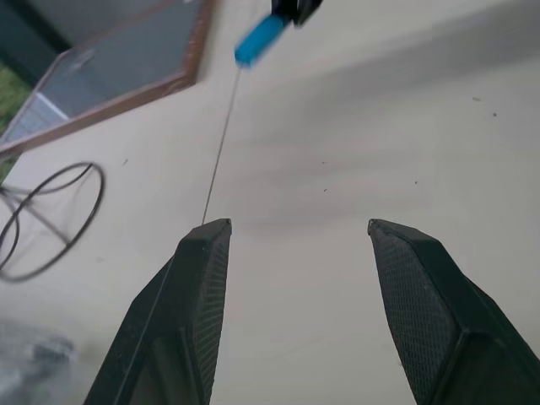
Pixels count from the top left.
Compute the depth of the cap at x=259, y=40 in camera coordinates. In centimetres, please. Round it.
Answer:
19
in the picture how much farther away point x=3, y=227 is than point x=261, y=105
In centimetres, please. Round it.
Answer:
7
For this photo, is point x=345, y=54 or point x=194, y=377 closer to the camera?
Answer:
point x=194, y=377
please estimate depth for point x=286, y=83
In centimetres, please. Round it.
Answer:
32
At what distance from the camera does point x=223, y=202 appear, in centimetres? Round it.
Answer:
27
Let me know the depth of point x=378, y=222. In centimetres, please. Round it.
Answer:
10
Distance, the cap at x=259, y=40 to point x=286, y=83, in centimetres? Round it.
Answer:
14
